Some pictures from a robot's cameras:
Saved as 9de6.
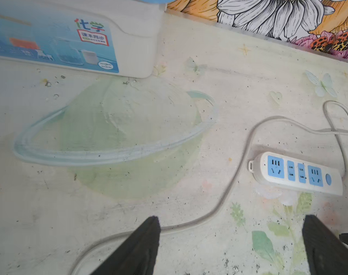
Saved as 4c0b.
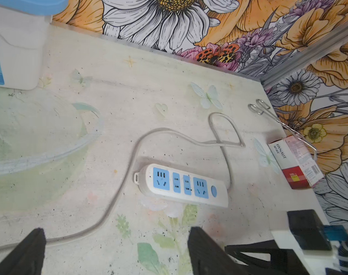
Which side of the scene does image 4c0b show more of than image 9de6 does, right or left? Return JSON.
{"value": "right"}
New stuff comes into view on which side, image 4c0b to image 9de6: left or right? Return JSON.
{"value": "left"}
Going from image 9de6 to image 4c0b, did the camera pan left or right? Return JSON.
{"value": "right"}
